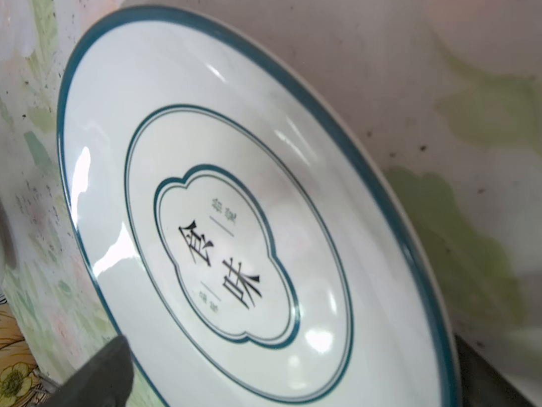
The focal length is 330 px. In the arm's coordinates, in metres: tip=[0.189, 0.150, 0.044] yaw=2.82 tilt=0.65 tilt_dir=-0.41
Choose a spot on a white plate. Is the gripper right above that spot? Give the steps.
White plate: pixel (265, 287)
Spot straight below the gripper: (321, 302)
Gap right in the image ≈ -0.026 m
Gap up in the image ≈ -0.009 m (measured in the arm's xy plane; from this camera angle, the point appears above the landing spot)
Image right, in the arm's axes = (cos(yaw), sin(yaw)) = (cos(2.82), sin(2.82)) = (-0.949, 0.316)
Image up, in the arm's axes = (-sin(yaw), cos(yaw)) = (-0.316, -0.949)
Move = gap right × image right + gap up × image up = -0.026 × (-0.949, 0.316) + (-0.009) × (-0.316, -0.949) = (0.028, 0.000) m
Goal = tip + move = (0.189, 0.150) + (0.028, 0.000) = (0.217, 0.150) m
Length of the move = √(0.028² + 0.000²) = 0.028 m
Lined up (within 0.02 m)? 0.028 ≥ 0.02, so no
